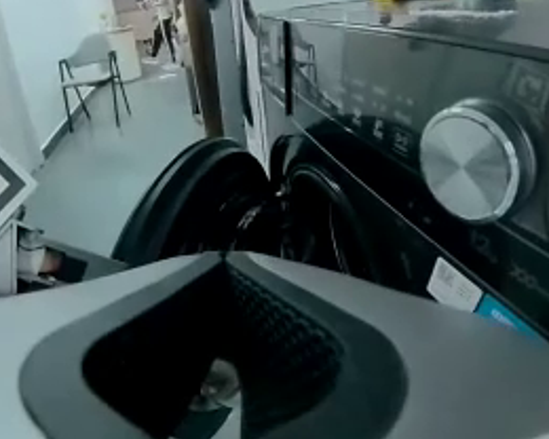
From where the camera is, is the door at (191, 191) the more distant one compared to the spot at pixel (372, 296)?
1: No
2: Yes
Answer: 2
What's the depth to the spot at pixel (311, 307)?
1: 6.1 centimetres
2: 3.0 centimetres
3: 8.8 centimetres
4: 4.3 centimetres
Answer: 3
Work out how far the spot at pixel (267, 17) is from the camera's viewpoint.
1: 40.8 centimetres
2: 58.7 centimetres
Answer: 1
So how far away from us is the spot at pixel (423, 41) in this picture?
1: 16.5 centimetres
2: 10.1 centimetres
Answer: 1
Who is nearer to the camera, the spot at pixel (374, 273) or the spot at pixel (66, 7)?
1: the spot at pixel (374, 273)
2: the spot at pixel (66, 7)
Answer: 1
dist the door at (191, 191) to the spot at pixel (254, 131)?
1: 124.0 centimetres
2: 208.1 centimetres
3: 73.8 centimetres
4: 44.0 centimetres
Answer: 3
